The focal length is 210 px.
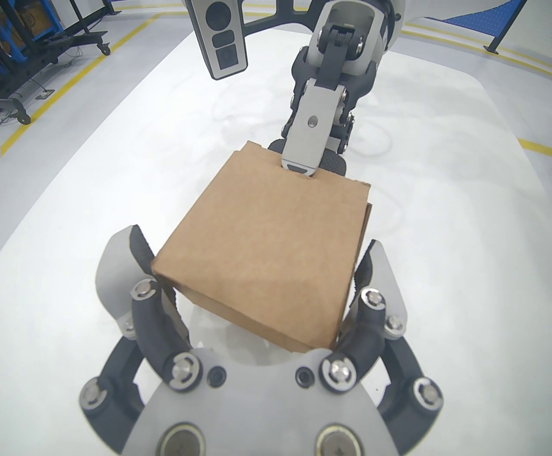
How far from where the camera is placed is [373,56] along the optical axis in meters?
0.119

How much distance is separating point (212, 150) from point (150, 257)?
0.575 feet

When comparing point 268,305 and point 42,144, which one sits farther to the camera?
point 42,144

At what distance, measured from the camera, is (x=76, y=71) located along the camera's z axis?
156.6cm

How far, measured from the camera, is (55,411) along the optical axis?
115 millimetres

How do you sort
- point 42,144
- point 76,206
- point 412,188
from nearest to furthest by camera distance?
point 76,206
point 412,188
point 42,144

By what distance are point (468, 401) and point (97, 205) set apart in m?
0.346

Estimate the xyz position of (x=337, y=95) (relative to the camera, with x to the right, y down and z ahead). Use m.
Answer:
(0.040, -0.073, 0.109)

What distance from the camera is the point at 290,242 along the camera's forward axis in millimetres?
99

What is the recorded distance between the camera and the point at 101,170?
0.215 m

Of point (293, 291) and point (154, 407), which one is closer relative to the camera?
point (154, 407)

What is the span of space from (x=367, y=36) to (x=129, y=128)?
0.266 m

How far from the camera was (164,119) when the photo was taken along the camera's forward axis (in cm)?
25.7

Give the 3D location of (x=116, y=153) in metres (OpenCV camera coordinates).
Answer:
(-0.167, -0.089, 0.227)

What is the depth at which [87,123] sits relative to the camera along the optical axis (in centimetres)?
122.4

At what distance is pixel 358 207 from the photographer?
0.110 metres

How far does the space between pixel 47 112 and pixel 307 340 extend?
2134 mm
